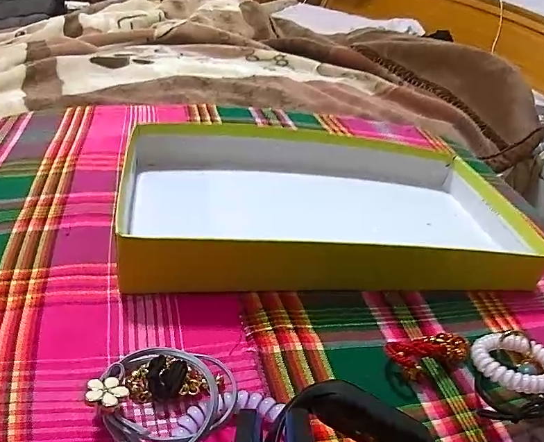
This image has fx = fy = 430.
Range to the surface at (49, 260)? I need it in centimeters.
20.9 centimeters
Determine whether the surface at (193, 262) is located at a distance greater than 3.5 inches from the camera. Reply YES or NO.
YES
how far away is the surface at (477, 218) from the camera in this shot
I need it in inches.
13.3 inches
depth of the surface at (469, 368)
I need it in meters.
0.196 meters
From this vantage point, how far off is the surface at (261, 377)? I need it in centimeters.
17.1 centimeters
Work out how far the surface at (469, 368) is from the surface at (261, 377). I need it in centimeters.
11.2 centimeters
